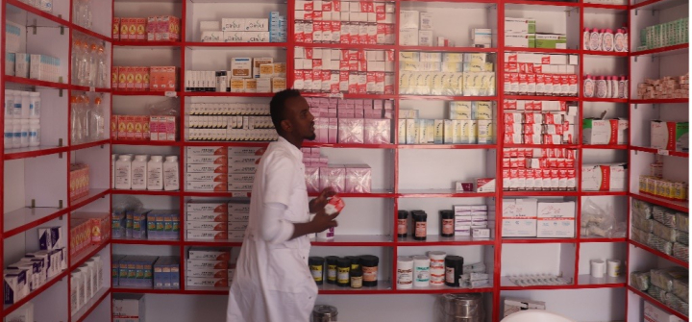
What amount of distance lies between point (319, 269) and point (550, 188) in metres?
1.87

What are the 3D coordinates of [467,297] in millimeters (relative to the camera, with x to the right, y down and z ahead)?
(937, 1052, 4867)

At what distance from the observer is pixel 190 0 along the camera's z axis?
482 centimetres

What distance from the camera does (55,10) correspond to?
378cm

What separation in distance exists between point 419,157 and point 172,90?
1966mm

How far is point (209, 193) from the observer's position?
468cm

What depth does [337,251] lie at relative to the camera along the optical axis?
16.7ft

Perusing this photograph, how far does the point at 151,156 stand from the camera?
189 inches

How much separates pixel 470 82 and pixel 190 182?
7.28ft

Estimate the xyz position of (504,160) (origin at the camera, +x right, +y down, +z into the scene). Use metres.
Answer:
(1.20, -0.01, 4.80)

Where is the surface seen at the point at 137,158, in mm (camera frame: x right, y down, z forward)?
(-1567, -22, 4758)

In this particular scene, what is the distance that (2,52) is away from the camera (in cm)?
305

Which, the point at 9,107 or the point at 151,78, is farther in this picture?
the point at 151,78

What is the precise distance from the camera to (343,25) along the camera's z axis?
4633 millimetres

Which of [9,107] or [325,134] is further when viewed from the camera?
[325,134]

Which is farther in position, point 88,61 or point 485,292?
point 485,292

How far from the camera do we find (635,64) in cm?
482

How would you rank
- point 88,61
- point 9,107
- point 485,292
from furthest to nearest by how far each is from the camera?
point 485,292 > point 88,61 > point 9,107

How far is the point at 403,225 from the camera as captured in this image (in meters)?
4.82

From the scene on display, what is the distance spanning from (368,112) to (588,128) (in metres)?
1.72

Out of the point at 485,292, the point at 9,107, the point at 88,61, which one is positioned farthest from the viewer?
the point at 485,292

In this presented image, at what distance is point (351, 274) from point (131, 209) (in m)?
1.81

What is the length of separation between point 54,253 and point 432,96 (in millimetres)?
2729
